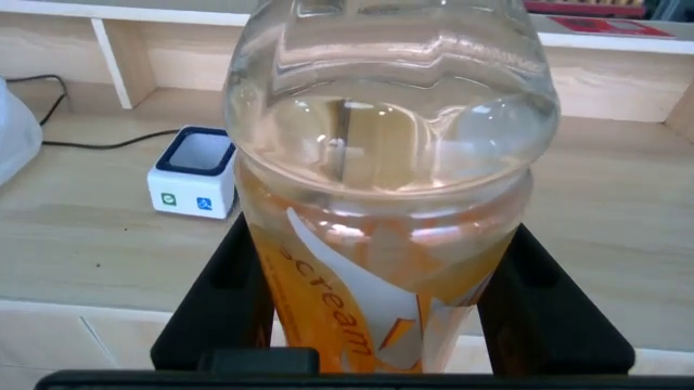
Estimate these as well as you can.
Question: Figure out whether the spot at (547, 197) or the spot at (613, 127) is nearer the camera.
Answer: The spot at (547, 197).

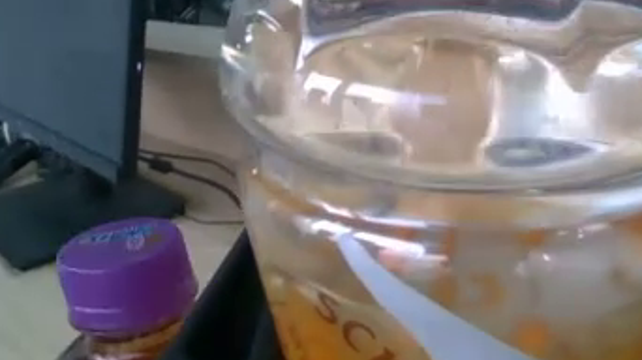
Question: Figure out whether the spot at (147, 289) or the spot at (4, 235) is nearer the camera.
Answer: The spot at (147, 289).

